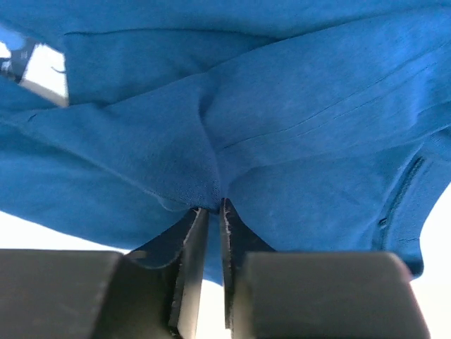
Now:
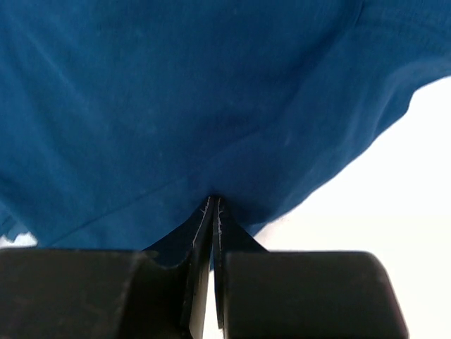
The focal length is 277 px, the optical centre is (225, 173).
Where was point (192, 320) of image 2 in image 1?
on the gripper
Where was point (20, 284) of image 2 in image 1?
on the gripper
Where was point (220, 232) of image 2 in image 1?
on the gripper
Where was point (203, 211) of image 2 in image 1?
on the gripper
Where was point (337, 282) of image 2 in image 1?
on the gripper
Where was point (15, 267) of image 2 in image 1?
on the gripper
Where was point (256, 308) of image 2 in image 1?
on the gripper
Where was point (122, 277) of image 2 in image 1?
on the gripper
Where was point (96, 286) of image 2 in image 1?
on the gripper
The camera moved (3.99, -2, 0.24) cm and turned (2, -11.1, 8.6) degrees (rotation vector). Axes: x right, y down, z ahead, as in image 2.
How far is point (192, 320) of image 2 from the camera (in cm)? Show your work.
Match in image 1: it moves with the camera, so can't triangulate
Depth by eye ~ 6.8 cm
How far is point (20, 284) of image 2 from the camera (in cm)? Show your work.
Match in image 1: it moves with the camera, so can't triangulate
Depth by eye ~ 3.2 cm
